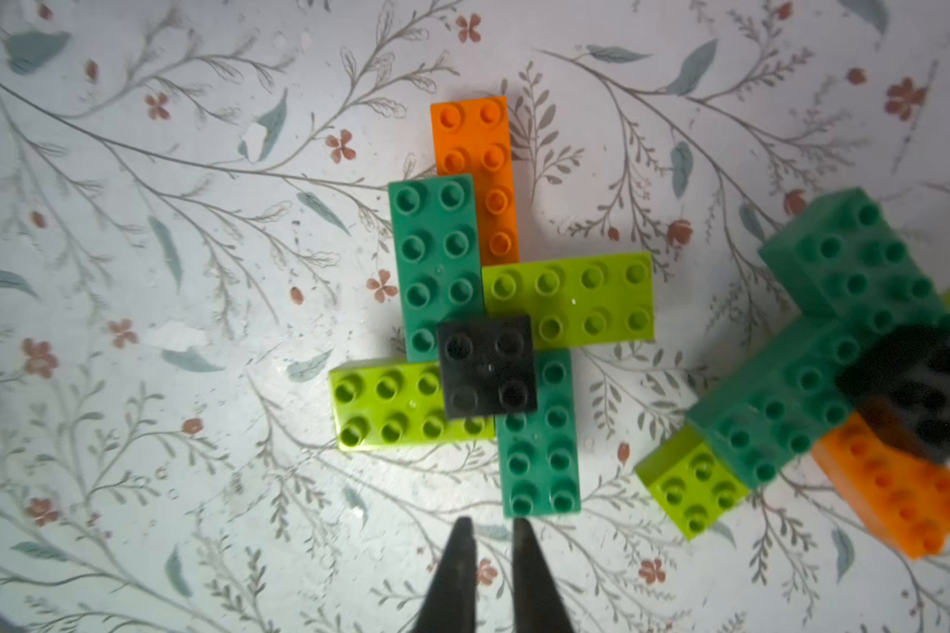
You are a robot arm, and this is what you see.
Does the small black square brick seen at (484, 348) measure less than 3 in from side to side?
yes
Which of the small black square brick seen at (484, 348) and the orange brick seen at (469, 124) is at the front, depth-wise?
It's the small black square brick.
